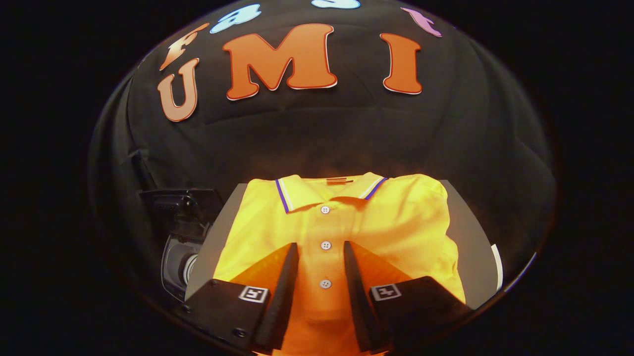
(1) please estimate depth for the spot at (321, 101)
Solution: 47.9 centimetres
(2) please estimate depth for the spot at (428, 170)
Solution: 63.8 centimetres
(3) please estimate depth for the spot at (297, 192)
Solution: 21.1 centimetres
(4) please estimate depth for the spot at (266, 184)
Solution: 24.5 centimetres
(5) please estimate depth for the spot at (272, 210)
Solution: 19.1 centimetres
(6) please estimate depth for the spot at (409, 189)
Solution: 19.0 centimetres
